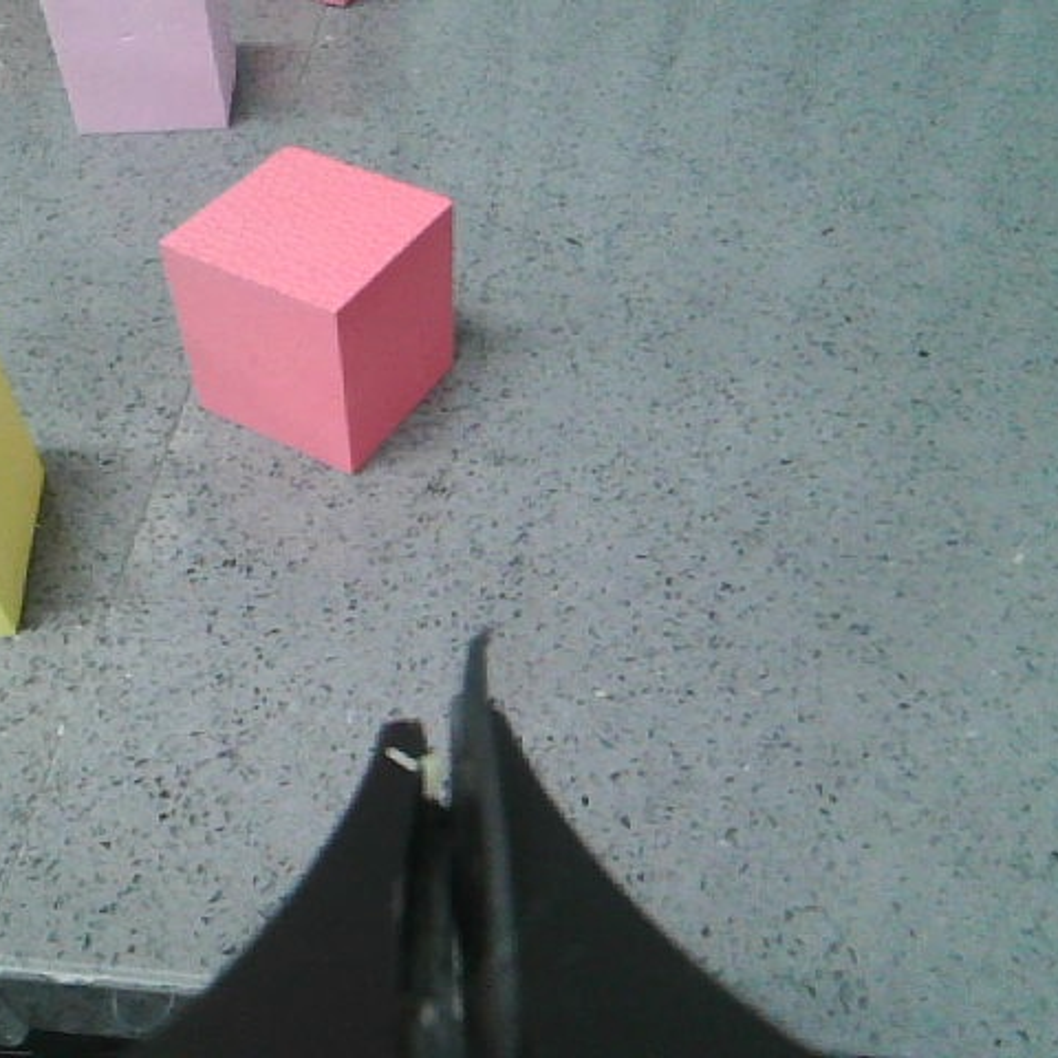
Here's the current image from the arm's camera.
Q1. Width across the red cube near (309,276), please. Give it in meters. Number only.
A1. 0.095

